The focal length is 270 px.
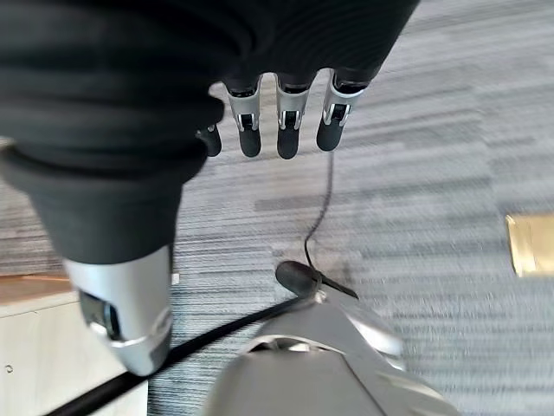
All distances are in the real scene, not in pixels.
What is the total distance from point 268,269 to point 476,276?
395 mm

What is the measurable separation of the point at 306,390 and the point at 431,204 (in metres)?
0.514

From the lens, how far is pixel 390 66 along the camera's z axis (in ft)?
1.902

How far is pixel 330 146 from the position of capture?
0.579 ft

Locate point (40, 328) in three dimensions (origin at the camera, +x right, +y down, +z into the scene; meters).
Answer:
(-0.298, 0.142, 0.362)

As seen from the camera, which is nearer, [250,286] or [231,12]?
[231,12]

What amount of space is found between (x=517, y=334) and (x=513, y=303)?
54 millimetres

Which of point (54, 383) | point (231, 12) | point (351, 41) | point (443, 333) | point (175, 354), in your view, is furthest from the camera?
point (443, 333)

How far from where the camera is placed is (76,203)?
0.176ft

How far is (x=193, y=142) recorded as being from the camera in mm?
65

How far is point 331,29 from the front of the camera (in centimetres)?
6.6

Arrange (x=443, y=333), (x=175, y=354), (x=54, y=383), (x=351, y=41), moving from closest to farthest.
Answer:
(x=351, y=41), (x=175, y=354), (x=54, y=383), (x=443, y=333)

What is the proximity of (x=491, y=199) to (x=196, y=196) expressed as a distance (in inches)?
23.90

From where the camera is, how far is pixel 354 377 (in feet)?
0.475

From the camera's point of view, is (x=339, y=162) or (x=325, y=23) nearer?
(x=325, y=23)

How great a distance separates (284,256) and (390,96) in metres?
0.403

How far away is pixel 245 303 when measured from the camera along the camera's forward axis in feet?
1.975

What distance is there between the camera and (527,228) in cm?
50.2

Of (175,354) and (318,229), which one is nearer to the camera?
(175,354)

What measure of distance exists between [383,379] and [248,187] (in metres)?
0.509

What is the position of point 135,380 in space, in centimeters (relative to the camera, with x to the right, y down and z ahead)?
(-4.8, 6.0, 10.3)

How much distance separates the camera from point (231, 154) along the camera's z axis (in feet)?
2.087

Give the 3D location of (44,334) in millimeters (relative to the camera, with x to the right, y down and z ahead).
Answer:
(-296, 153, 367)
